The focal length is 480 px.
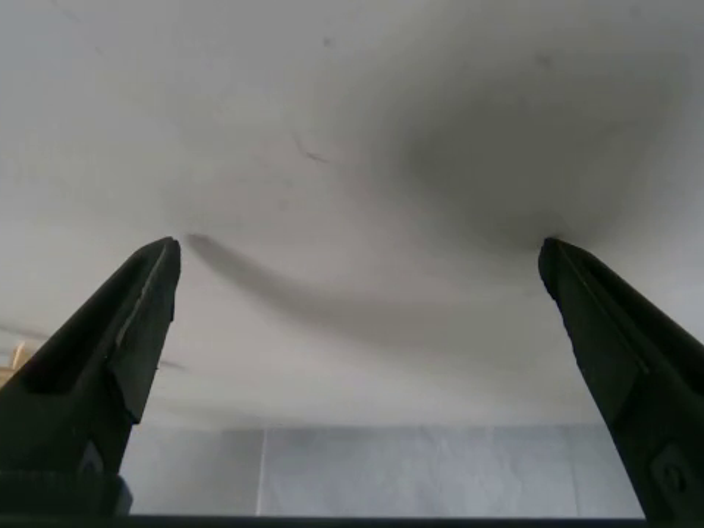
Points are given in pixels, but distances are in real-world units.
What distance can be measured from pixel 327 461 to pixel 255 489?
14.5 cm

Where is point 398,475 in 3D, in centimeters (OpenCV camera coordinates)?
(7.4, 34.3, 78.4)

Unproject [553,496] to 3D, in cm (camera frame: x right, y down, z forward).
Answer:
(26.1, 30.2, 63.8)

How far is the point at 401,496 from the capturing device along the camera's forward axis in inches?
30.25

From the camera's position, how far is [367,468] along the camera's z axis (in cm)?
82.3

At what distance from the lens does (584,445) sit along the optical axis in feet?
2.080

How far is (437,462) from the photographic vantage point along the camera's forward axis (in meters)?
0.749

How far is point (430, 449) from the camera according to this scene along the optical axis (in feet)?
2.498

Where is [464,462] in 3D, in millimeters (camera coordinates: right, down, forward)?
(166, 295, 724)

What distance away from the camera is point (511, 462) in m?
0.683

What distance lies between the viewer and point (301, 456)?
2.993 ft

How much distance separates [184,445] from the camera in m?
0.790

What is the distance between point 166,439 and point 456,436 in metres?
0.462

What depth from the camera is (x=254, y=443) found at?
88.8 centimetres
